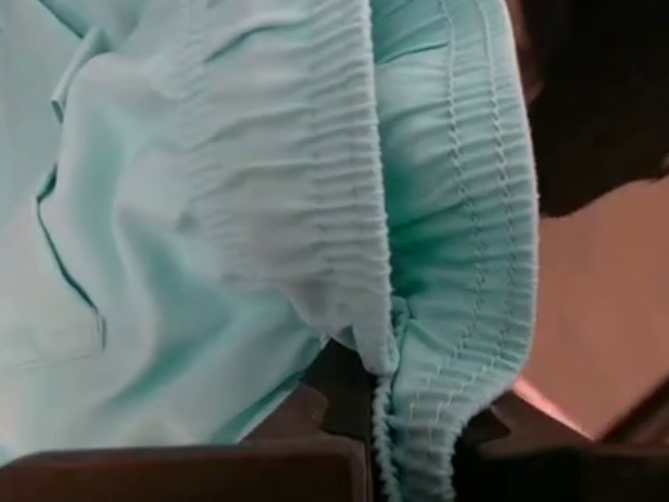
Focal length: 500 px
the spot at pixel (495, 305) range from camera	0.090 m.
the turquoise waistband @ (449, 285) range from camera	0.097 m.
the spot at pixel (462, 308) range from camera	0.093 m.
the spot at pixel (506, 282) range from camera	0.090 m.
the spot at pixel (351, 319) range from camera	0.094 m.
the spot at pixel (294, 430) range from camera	0.061 m.
